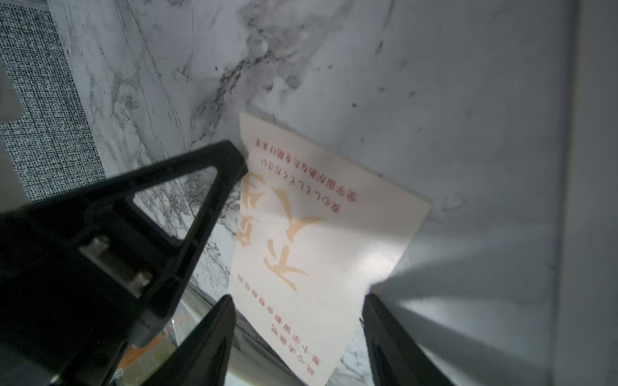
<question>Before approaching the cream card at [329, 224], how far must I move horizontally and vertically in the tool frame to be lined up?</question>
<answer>Right by 0.012 m, then up by 0.030 m.</answer>
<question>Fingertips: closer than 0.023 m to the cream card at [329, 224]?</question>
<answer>No.</answer>
